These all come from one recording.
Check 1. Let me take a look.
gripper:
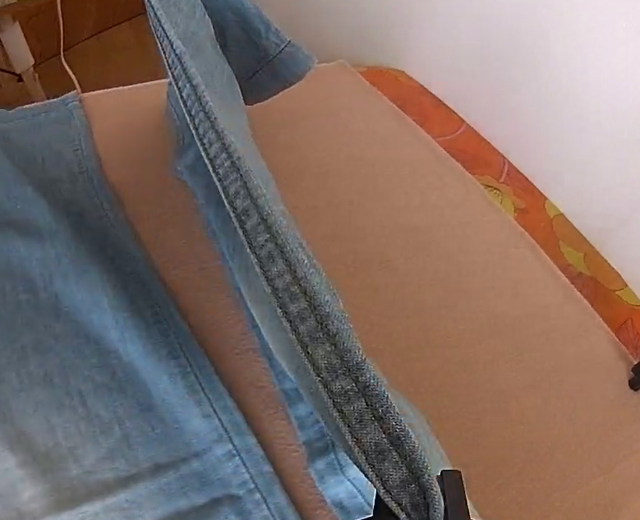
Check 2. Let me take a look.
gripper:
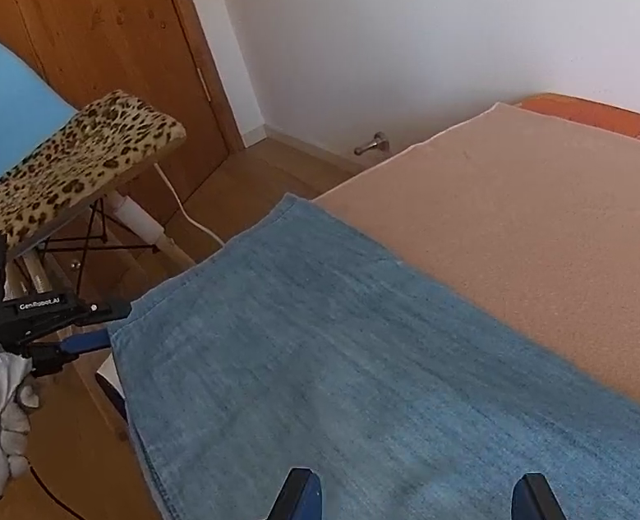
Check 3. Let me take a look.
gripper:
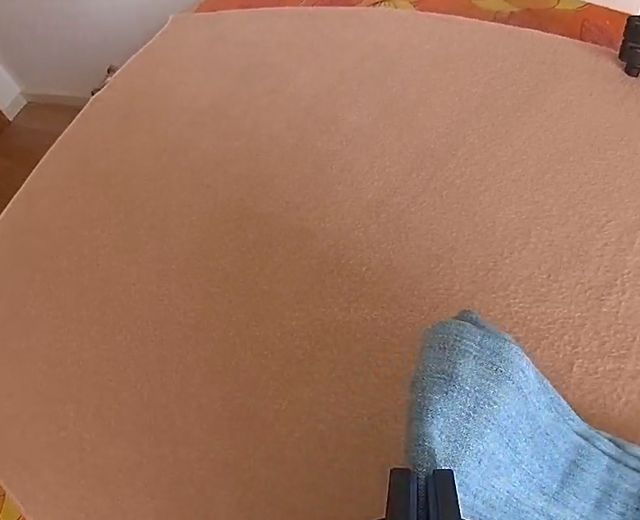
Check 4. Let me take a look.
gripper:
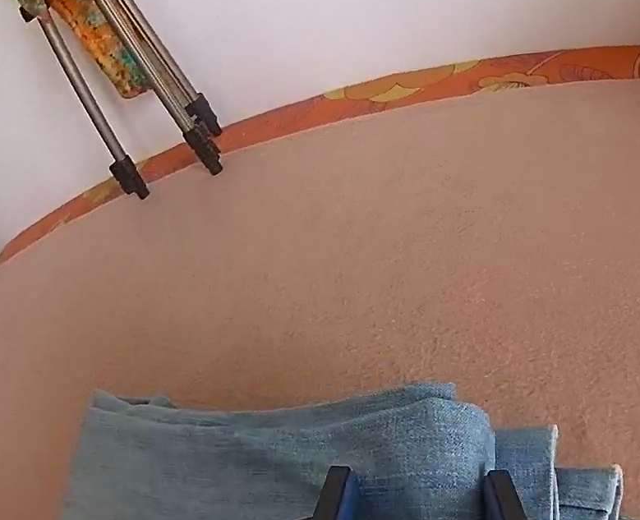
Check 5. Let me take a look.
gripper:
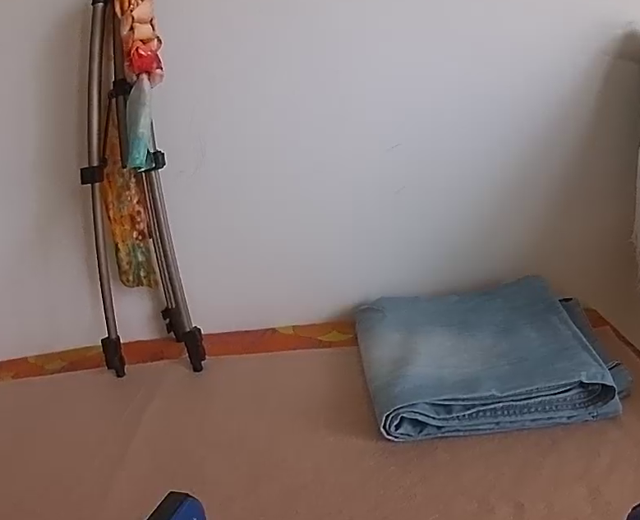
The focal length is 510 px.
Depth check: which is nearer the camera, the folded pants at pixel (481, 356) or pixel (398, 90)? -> The folded pants at pixel (481, 356)
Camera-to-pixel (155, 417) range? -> 50.0 cm
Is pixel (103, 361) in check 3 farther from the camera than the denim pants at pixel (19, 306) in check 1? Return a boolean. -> True
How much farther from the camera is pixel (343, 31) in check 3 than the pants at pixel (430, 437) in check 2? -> 18.3 cm
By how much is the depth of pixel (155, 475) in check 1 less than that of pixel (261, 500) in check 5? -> 16.1 cm
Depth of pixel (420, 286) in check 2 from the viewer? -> 33.3 cm
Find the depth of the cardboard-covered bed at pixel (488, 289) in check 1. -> 38.3 cm
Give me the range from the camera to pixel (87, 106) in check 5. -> 55.8 cm
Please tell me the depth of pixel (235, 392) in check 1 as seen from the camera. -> 28.4 cm
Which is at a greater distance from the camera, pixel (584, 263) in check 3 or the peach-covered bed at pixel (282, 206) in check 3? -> The peach-covered bed at pixel (282, 206) in check 3
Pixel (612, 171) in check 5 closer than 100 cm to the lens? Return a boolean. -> True
